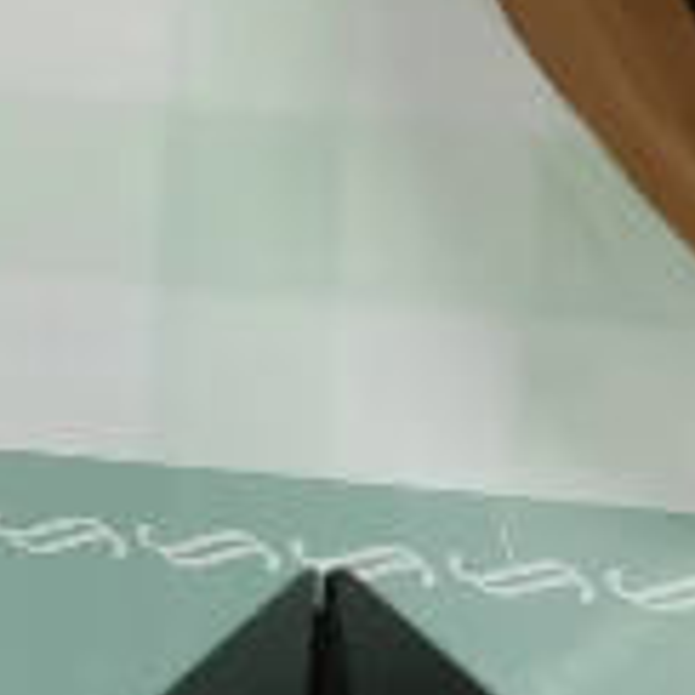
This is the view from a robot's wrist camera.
Q: What is the depth value of pixel (692, 196)? Give it in centimeters. A rough figure will do. Spell it out.
A: twenty-seven centimetres
Q: What's the z-distance of pixel (532, 71) from the camera? Give it in centimeters. A rough figure will do. Spell it out.
A: twenty-eight centimetres
Q: What's the distance to pixel (162, 464) from the camera position? Give it in centimeters. A rough figure will do. Spell it out.
A: thirty centimetres
Q: Tell me the distance from the viewpoint to pixel (663, 475). Give it in centimeters. A rough figure will do. Spell it out.
A: twenty-nine centimetres
